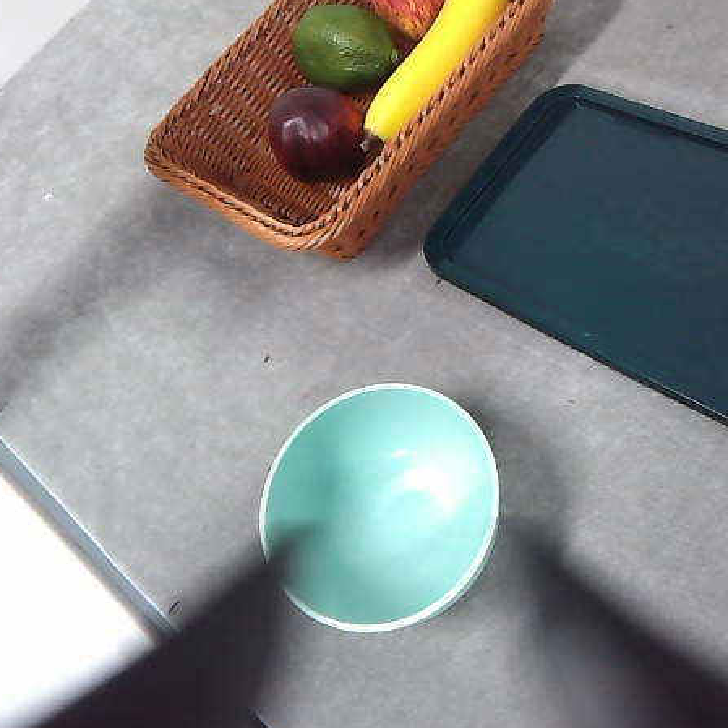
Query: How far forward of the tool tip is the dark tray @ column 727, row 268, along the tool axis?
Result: 28.6 centimeters
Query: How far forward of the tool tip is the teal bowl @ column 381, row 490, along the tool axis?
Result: 24.7 centimeters
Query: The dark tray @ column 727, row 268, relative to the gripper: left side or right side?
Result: Right
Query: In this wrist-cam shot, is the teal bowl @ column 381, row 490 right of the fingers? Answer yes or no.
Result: No
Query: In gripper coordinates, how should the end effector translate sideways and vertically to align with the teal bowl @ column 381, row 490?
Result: Left 1.2 centimeters, then down 13.7 centimeters
